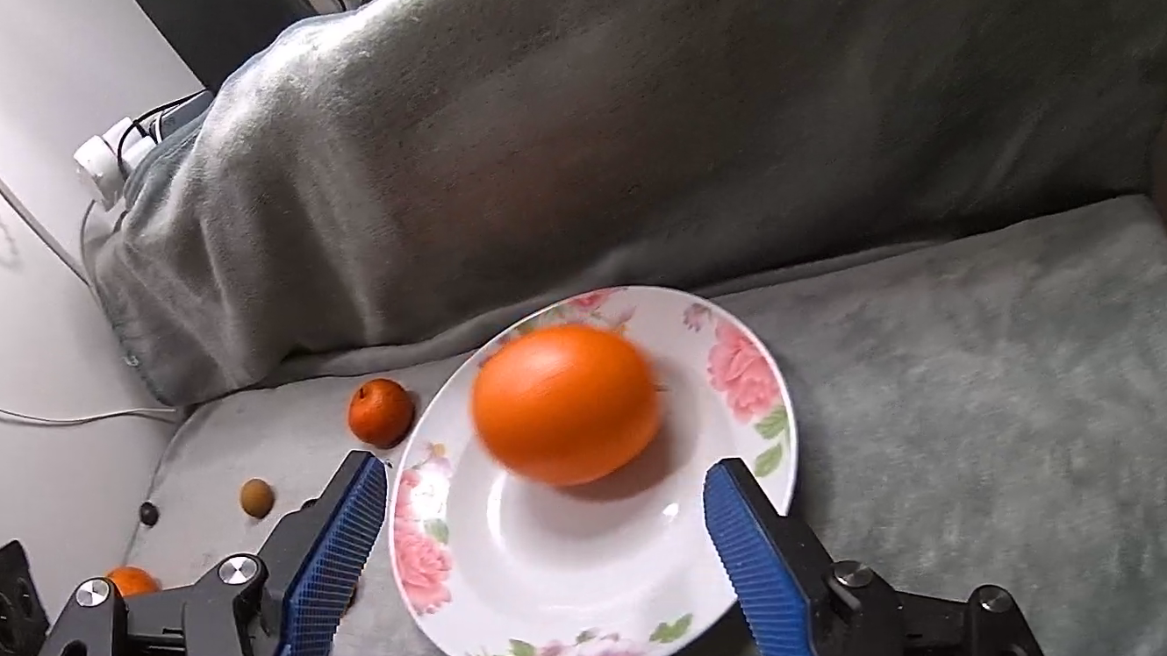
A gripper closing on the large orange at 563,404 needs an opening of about seventy millimetres.
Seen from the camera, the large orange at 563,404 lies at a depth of one hundred ninety-four millimetres.
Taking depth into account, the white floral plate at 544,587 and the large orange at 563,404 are seventy-nine millimetres apart.
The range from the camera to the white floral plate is two hundred two millimetres.
